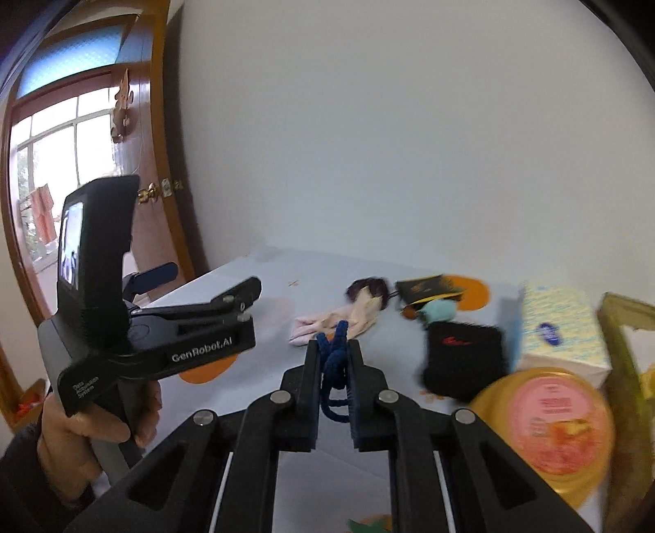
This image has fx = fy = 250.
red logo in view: yes
